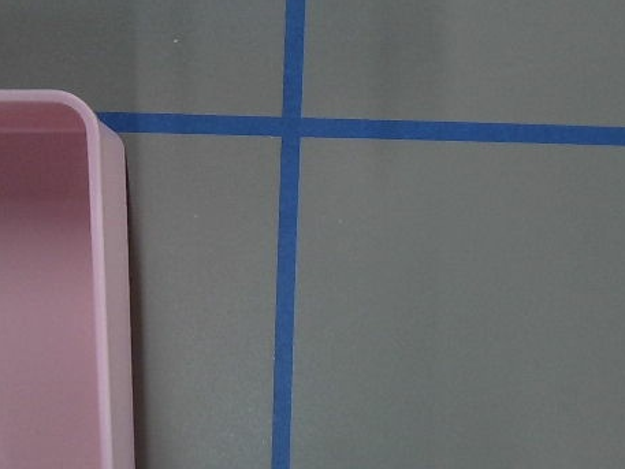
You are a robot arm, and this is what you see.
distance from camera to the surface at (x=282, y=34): 32.4 centimeters
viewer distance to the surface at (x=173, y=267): 33.3 centimeters
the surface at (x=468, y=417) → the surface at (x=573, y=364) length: 6.7 centimeters
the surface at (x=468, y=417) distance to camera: 36.5 centimeters
